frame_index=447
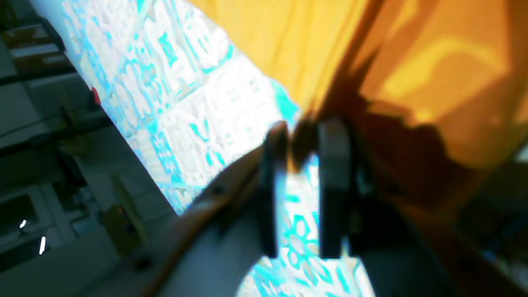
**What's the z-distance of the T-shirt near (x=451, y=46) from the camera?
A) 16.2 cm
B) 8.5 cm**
B

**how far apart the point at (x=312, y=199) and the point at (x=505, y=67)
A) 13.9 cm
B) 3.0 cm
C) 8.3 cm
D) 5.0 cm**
A

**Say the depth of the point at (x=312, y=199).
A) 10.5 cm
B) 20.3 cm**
B

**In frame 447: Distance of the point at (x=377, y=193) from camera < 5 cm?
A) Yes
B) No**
B

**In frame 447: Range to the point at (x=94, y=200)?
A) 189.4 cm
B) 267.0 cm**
B

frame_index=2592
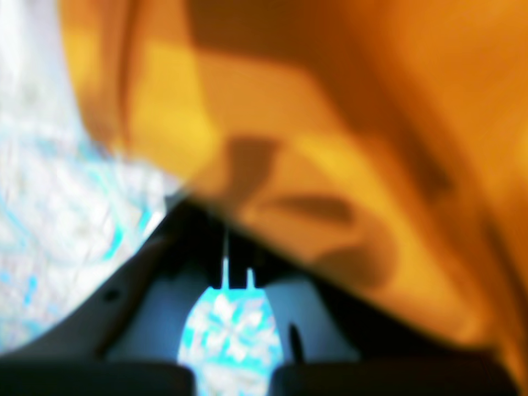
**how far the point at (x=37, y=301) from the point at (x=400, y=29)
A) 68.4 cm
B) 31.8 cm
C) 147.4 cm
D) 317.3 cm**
B

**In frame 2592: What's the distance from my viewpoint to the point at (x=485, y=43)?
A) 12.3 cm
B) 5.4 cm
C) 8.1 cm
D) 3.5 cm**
C

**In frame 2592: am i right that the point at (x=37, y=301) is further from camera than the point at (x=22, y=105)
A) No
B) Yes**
B

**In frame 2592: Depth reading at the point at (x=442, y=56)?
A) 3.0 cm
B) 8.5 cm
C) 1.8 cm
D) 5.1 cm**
B

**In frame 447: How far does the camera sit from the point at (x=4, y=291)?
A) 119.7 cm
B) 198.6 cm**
B

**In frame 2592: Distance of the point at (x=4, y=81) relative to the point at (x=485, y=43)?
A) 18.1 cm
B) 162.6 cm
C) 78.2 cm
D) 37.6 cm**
A

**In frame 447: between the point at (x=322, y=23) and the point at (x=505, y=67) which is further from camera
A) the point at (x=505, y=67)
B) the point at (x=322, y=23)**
B

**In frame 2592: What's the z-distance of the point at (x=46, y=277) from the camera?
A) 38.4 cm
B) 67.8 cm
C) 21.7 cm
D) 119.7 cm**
C

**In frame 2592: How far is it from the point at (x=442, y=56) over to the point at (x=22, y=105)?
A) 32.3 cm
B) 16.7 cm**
B

